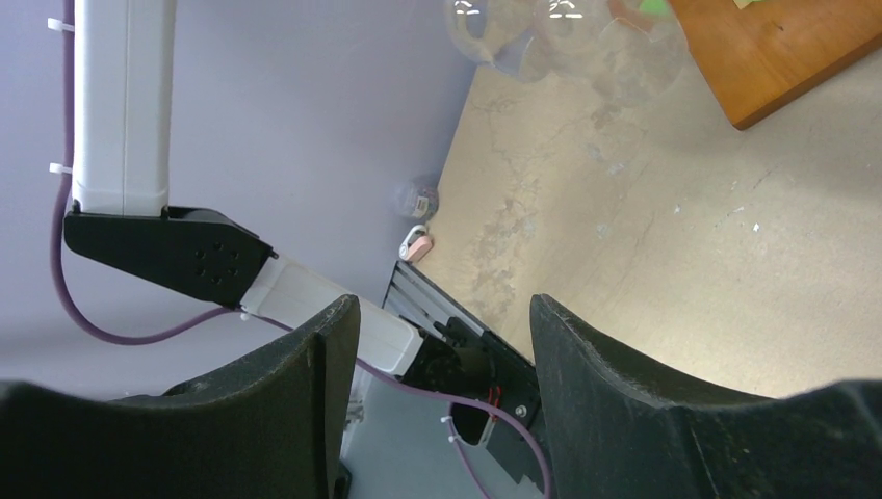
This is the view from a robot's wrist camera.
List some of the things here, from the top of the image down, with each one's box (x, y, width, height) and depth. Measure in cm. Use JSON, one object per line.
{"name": "brown wooden board", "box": [669, 0, 213, 130], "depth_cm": 37.7}
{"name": "pink plastic object", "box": [404, 236, 29, 27], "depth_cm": 75.0}

